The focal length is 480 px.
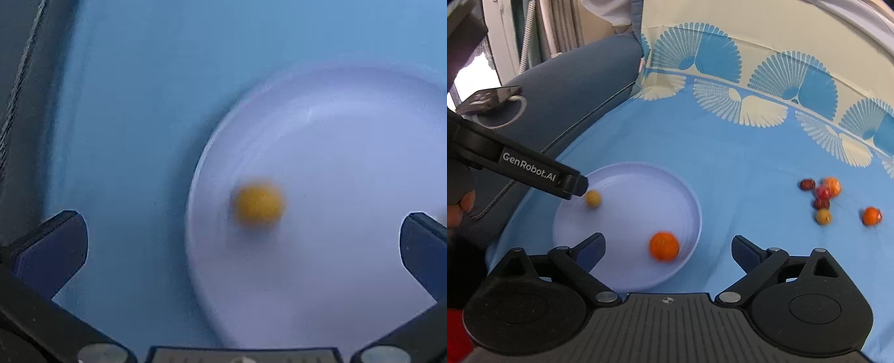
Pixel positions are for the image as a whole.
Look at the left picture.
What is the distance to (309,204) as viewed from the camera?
0.875 ft

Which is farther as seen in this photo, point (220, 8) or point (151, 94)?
point (220, 8)

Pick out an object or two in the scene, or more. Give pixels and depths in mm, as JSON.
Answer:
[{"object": "yellow-brown fruit", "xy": [256, 204], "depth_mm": 253}, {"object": "pale blue plate", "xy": [365, 114], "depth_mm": 281}]

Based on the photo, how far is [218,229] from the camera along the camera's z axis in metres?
0.26

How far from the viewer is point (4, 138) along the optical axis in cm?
24.7

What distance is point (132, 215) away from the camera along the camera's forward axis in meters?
0.27

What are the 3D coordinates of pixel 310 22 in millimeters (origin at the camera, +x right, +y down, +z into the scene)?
(62, -112, 323)

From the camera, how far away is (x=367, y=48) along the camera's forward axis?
1.030 feet

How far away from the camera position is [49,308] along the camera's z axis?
7.7 cm

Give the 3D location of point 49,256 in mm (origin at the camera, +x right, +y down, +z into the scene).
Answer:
(-44, 20, 116)

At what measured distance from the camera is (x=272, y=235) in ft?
0.85

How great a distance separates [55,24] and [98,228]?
0.14 m

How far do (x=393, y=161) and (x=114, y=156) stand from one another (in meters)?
0.17

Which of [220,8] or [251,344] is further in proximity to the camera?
[220,8]

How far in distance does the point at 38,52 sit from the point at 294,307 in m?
0.21

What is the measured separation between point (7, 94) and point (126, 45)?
0.308ft

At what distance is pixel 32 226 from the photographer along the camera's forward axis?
25.3 cm

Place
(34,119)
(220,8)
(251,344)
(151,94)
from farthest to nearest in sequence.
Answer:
1. (220,8)
2. (151,94)
3. (34,119)
4. (251,344)
